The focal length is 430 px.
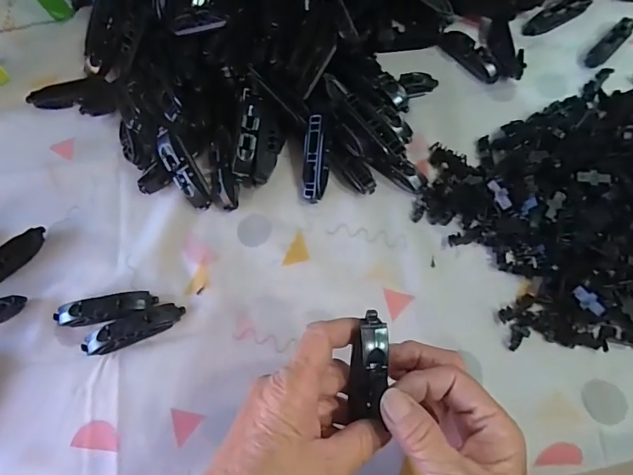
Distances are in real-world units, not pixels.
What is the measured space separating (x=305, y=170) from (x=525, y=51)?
0.906 ft

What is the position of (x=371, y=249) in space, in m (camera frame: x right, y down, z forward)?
(0.048, 0.011, 0.381)

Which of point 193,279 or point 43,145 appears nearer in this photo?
point 193,279

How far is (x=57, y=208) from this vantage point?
0.41m

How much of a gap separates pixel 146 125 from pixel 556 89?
40.2 centimetres

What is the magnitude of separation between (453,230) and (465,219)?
0.60 inches

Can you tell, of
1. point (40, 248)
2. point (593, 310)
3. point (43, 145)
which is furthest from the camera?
point (43, 145)

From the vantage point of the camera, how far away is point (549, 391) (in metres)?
0.33

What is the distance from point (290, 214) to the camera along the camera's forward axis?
15.81 inches

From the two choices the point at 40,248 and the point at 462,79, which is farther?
the point at 462,79

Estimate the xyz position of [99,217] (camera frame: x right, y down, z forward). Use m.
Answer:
(-0.202, -0.019, 0.405)

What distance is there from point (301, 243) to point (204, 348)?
0.12 meters

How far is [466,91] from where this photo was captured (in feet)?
1.44

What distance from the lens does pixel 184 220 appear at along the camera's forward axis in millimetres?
399

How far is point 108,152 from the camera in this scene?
42.5 centimetres

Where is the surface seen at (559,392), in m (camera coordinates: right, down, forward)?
(0.185, 0.118, 0.331)

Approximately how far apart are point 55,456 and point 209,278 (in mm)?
174

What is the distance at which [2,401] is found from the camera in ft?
1.13

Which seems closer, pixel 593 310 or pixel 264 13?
pixel 593 310

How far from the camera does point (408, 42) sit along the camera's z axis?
0.46 metres

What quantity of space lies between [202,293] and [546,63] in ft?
1.36

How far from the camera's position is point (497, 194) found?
37.9 centimetres

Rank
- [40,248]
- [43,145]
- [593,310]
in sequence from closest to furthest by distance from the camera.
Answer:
[593,310] → [40,248] → [43,145]
